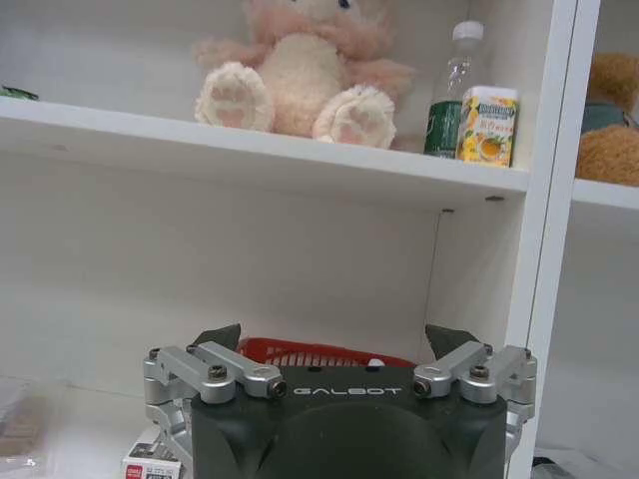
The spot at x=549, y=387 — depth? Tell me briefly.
I'd estimate 56.2 cm.
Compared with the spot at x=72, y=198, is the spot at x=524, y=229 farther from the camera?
no
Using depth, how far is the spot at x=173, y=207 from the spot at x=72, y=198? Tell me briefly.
Roughly 15.0 cm in a straight line.
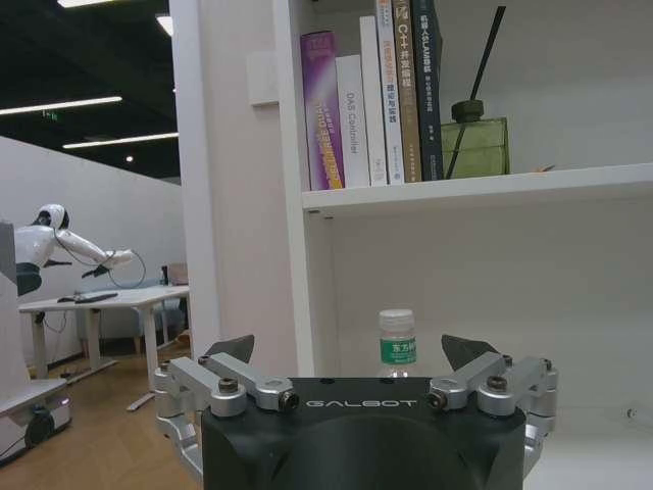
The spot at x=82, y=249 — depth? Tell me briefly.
I'd estimate 245.7 cm.
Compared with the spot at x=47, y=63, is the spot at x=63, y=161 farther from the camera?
no
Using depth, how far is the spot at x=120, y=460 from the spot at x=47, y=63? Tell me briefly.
Roughly 543.2 cm in a straight line.
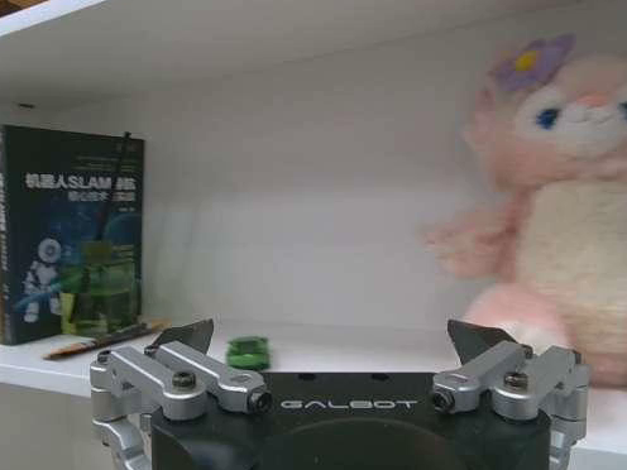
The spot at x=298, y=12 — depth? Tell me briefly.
I'd estimate 45.1 cm.
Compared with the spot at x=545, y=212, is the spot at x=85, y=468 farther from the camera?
yes
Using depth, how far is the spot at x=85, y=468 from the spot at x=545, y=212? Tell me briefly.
Roughly 79.7 cm in a straight line.
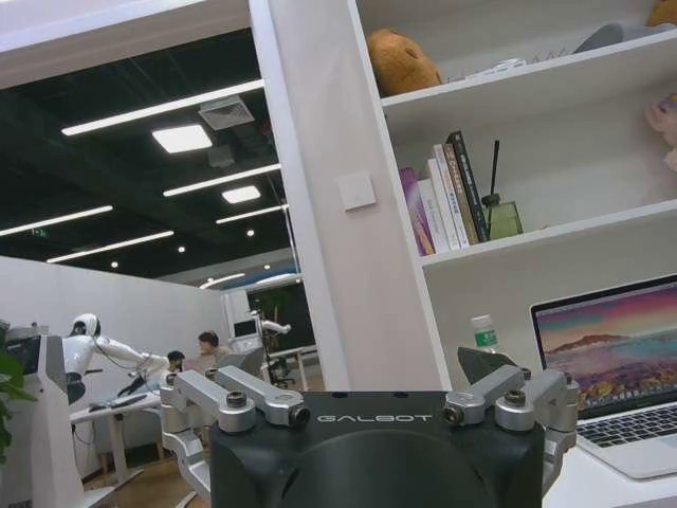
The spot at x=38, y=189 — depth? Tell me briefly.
I'd estimate 576.0 cm.
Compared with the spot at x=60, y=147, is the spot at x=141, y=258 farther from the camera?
yes
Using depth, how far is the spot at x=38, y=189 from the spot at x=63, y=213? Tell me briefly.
Roughly 42.5 cm in a straight line.
